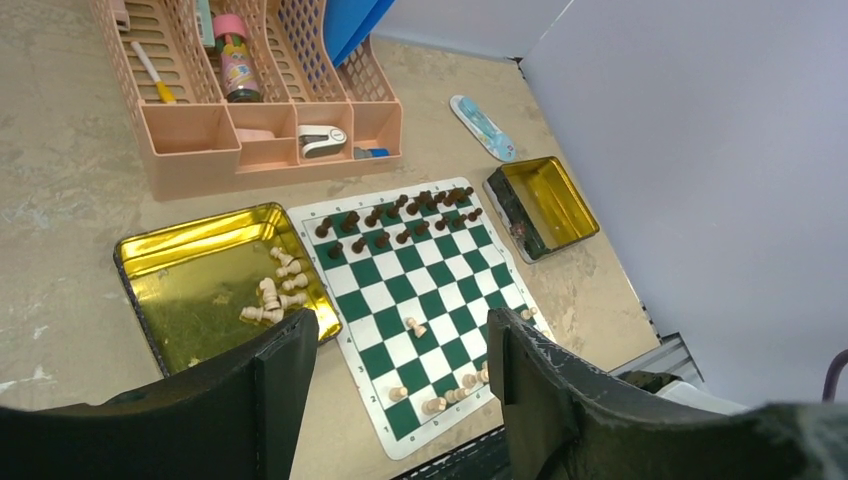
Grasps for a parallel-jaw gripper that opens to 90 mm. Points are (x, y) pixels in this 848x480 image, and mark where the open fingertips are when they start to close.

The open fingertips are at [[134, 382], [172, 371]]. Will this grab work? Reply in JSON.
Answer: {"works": false, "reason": "off_balance"}

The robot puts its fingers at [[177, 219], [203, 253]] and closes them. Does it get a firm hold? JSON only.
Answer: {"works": true}

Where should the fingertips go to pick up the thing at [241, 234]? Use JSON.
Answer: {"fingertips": [[242, 282], [320, 268]]}

